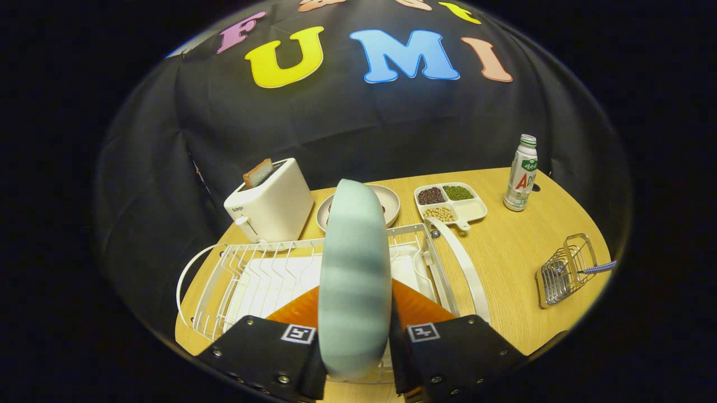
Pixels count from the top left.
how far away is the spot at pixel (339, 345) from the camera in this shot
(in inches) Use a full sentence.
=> Measured from the camera, the spot at pixel (339, 345) is 2.3 in away.
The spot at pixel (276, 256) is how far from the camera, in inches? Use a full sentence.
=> The spot at pixel (276, 256) appears at a camera distance of 14.0 in.
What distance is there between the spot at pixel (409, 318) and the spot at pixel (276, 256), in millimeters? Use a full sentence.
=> The segment joining the spot at pixel (409, 318) and the spot at pixel (276, 256) has a length of 354 mm.
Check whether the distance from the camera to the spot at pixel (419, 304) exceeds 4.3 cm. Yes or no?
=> Yes.
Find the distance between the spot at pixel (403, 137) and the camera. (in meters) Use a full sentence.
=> The camera sees the spot at pixel (403, 137) at a depth of 0.600 m.
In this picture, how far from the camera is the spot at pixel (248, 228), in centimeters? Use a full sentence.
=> The z-distance from the camera to the spot at pixel (248, 228) is 32.0 cm.
